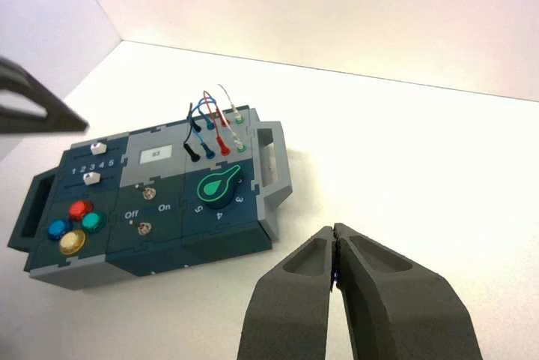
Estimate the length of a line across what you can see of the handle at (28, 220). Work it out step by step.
Real size ≈ 12.3 cm
Edges: (18, 250), (47, 170)
Size in the image = √((47 - 18)² + (250 - 170)²) = 85 px
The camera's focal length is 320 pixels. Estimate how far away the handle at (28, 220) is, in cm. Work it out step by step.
Distance = focal length × real size / size in the image = 320 × 12.3 / 85 = 46.3 cm
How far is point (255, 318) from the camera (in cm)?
7.0
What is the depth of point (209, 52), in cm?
74.4
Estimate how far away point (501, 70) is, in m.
0.527
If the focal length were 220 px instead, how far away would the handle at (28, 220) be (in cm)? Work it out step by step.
Distance = focal length × real size / size in the image = 220 × 12.3 / 85 = 31.8 cm
